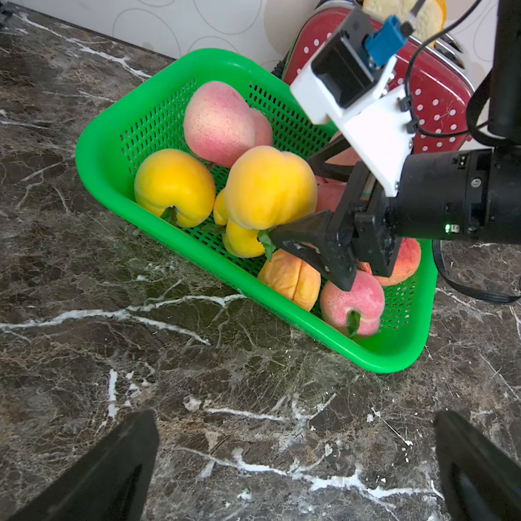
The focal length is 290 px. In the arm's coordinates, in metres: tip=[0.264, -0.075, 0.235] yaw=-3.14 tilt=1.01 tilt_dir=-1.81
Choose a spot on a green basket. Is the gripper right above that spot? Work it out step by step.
Green basket: pixel (138, 127)
Going straight down, the gripper lands at: (212, 427)
Error right in the image ~ -0.117 m
Error up in the image ~ 0.257 m
Image right, in the arm's axes = (cos(yaw), sin(yaw)) = (cos(-3.14), sin(-3.14)) = (-1.000, -0.002)
Image up, in the arm's axes = (-sin(yaw), cos(yaw)) = (0.002, -1.000)
Move = error right * image right + error up * image up = -0.117 * (-1.000, -0.002) + 0.257 * (0.002, -1.000) = (0.118, -0.257) m
Target = tip + move = (0.264, -0.075) + (0.118, -0.257) = (0.382, -0.332) m
Length of the move = sqrt(0.118**2 + (-0.257)**2) = 0.283 m
Lined up (within 0.02 m)? 0.283 >= 0.02, so no
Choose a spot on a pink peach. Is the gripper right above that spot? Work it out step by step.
Pink peach: pixel (225, 127)
Going straight down, the gripper lands at: (212, 427)
Error right in the image ~ -0.033 m (measured in the arm's xy plane; from this camera angle, the point appears right of the landing spot)
Error up in the image ~ 0.248 m
Image right, in the arm's axes = (cos(yaw), sin(yaw)) = (cos(-3.14), sin(-3.14)) = (-1.000, -0.002)
Image up, in the arm's axes = (-sin(yaw), cos(yaw)) = (0.002, -1.000)
Move = error right * image right + error up * image up = -0.033 * (-1.000, -0.002) + 0.248 * (0.002, -1.000) = (0.033, -0.248) m
Target = tip + move = (0.264, -0.075) + (0.033, -0.248) = (0.297, -0.323) m
Length of the move = sqrt(0.033**2 + (-0.248)**2) = 0.250 m
Lined up (within 0.02 m)? 0.250 >= 0.02, so no
